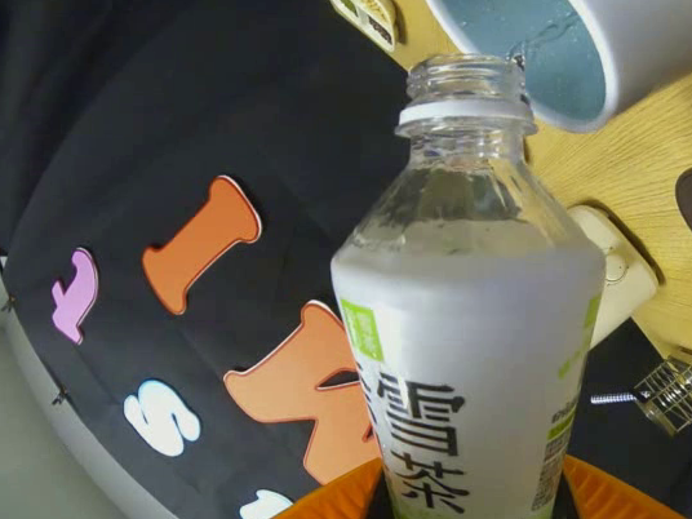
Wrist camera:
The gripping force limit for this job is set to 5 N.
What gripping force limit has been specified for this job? 5 N.
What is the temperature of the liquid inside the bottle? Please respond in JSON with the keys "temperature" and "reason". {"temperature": null, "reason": "The temperature of the liquid cannot be determined from a photo."}
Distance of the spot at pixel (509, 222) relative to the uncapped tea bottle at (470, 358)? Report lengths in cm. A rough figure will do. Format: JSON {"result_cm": 3}
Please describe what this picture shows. An open plastic bottle with a white label bearing Chinese characters is in the foreground, with a white container, a wooden surface and colourful letter shapes on a dark background behind it.
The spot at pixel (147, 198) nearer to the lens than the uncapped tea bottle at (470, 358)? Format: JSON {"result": false}
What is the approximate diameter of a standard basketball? A standard full-size basketball is approximately 24 centimetres in diameter.
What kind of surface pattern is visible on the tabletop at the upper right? A light wood grain.
